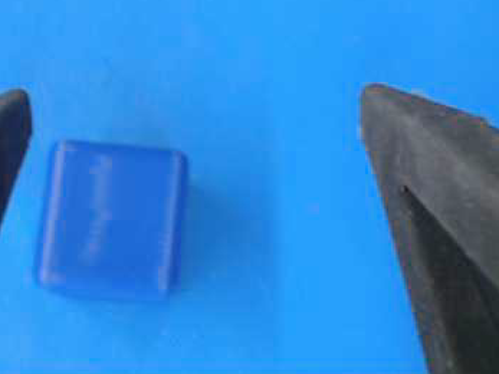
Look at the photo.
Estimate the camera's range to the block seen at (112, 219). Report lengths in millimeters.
258 mm
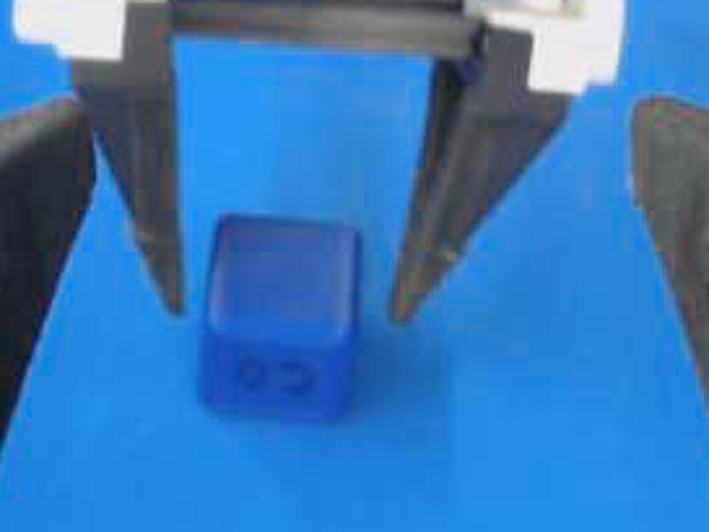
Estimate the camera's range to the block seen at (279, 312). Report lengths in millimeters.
436 mm
